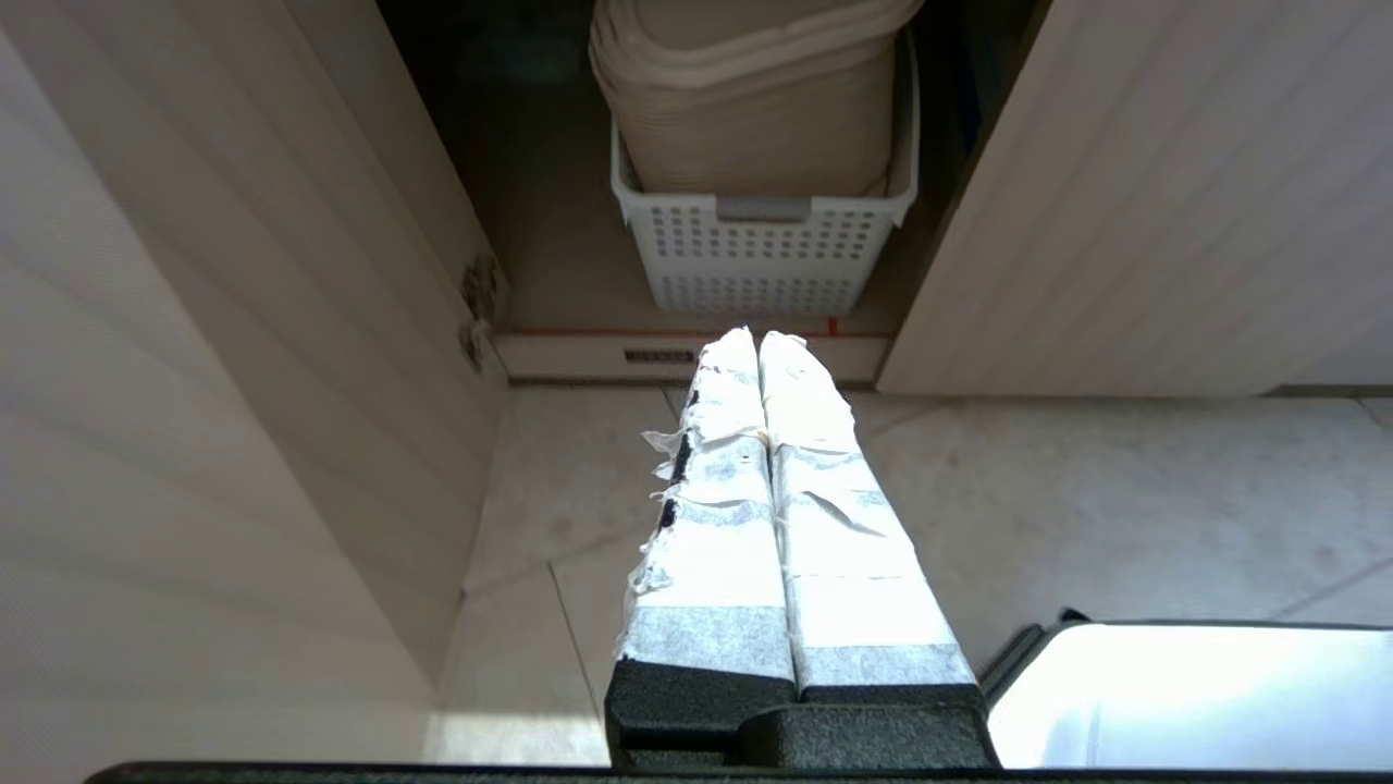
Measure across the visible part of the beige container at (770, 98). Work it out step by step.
Physical size: about 22.9 cm
Opposite edges: (607, 98), (891, 98)
Size in the image = 891 - 607 = 284 px
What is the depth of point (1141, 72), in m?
0.372
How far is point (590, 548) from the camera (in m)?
0.740
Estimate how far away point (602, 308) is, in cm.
75.8
